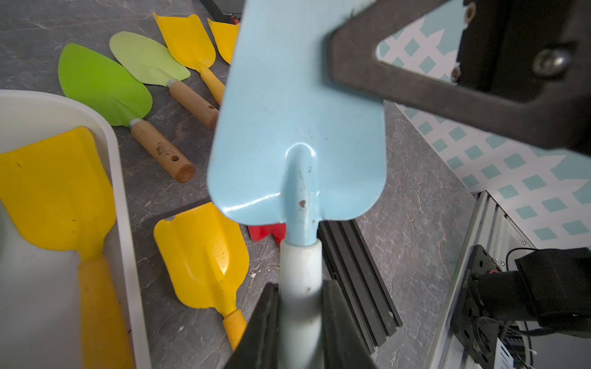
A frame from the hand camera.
### If this photo were rotated 180 degrees, which side of the yellow shovel at column 200, row 241 would the pale blue pointed metal shovel at column 298, row 158 be on: right or left?
A) left B) right
A

### Moving straight at a fixed speed, which of the pale blue pointed metal shovel at column 298, row 158 or the yellow shovel at column 200, row 241 would take the camera fewer seconds to touch?
A) the pale blue pointed metal shovel B) the yellow shovel
A

### If a reach ended at the yellow shovel at column 200, row 241 instead of the pale blue pointed metal shovel at column 298, row 158, which way must the arm go to fix it, left or right?
A) left B) right
B

